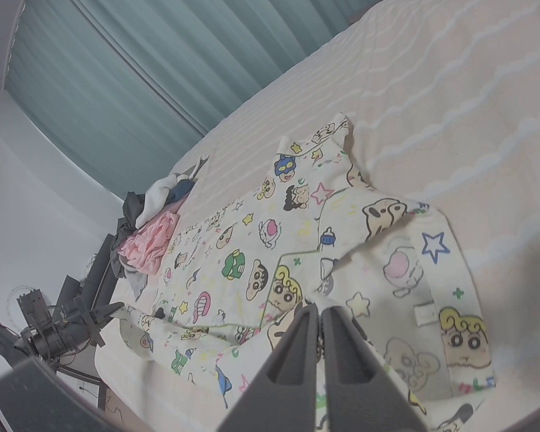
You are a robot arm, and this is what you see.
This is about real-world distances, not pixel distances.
how far away is pixel (405, 224) from pixel (449, 308)
Tell me briefly. Approximately 0.082 metres.
Find the depth of pixel (154, 325). Tell me briefly. Approximately 0.306 metres.
How distant is pixel (176, 118) from pixel (494, 115)? Tell me briefly. 1.909 metres
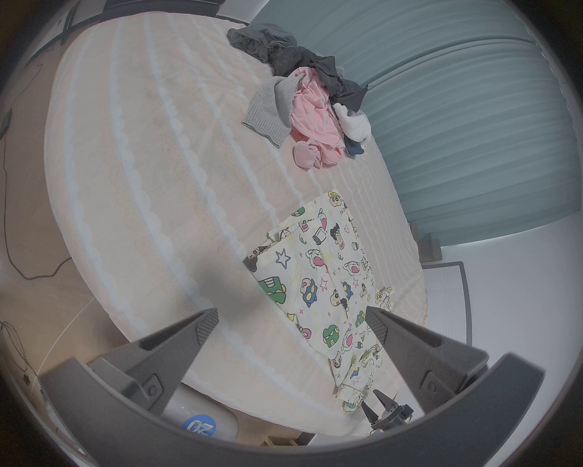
how far away is pixel (323, 140) from pixel (155, 195)
Tell me briefly. Approximately 0.332 metres.
Find the depth of pixel (240, 95). Tell me briefly. Approximately 0.244 metres.
How distant is pixel (305, 187) from pixel (240, 95)? Tell me briefly. 0.236 metres
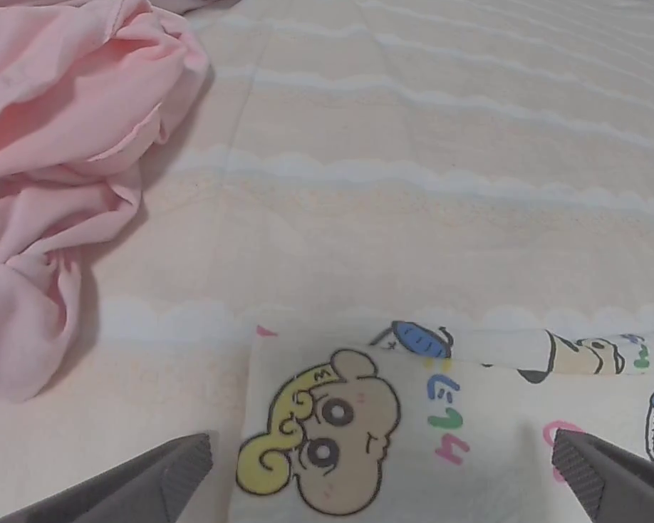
how far away is pixel (293, 343) from pixel (112, 73)
Tell me briefly. Approximately 0.132 metres.
Find the depth of pixel (482, 416). Tell me briefly. Approximately 0.104 metres.
How distant is pixel (299, 21) from pixel (206, 316)? Tell me briefly. 0.240 metres
